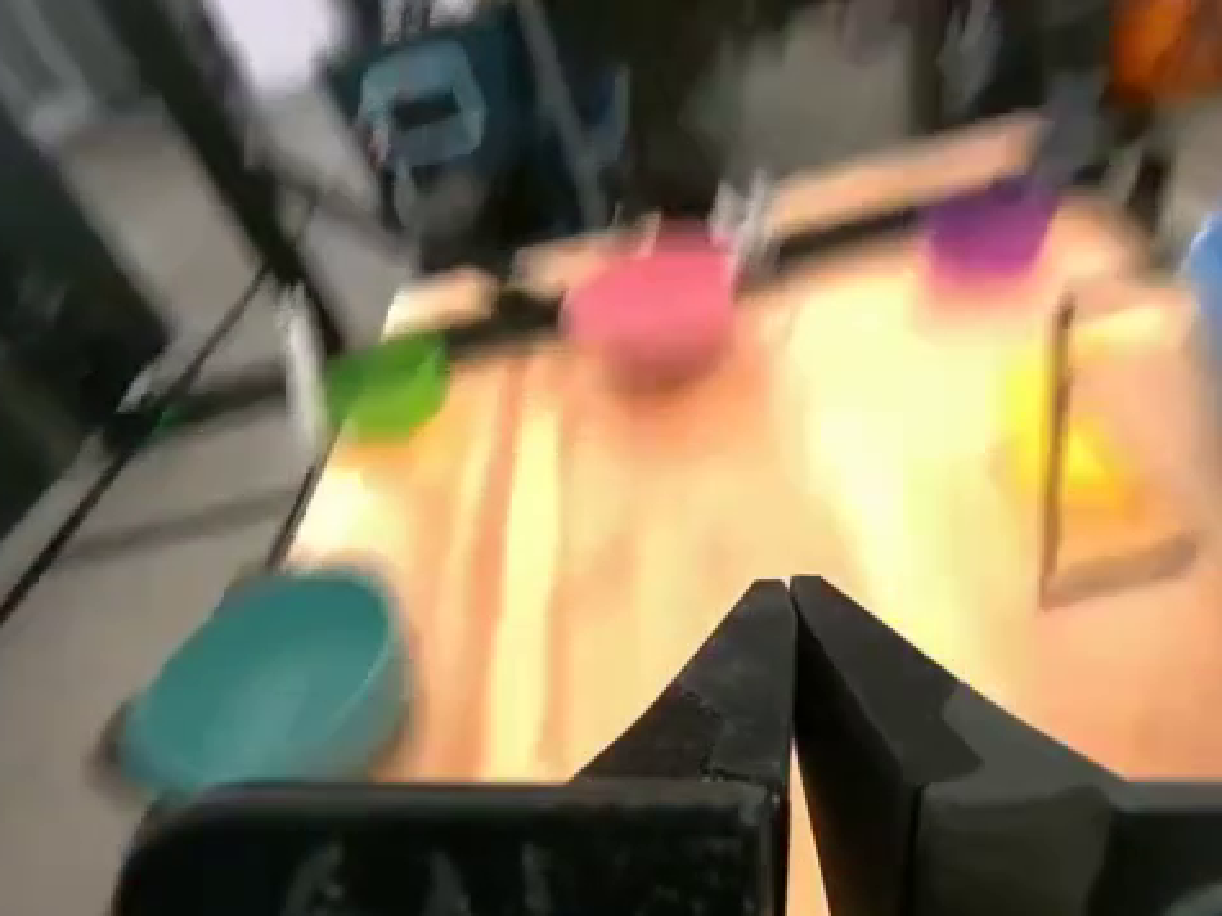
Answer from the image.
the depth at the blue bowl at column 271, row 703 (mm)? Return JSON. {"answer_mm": 500}
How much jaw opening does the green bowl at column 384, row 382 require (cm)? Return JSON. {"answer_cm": 11}
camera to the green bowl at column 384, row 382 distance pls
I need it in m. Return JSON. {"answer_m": 0.79}
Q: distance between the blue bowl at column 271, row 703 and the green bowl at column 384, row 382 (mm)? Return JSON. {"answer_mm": 367}
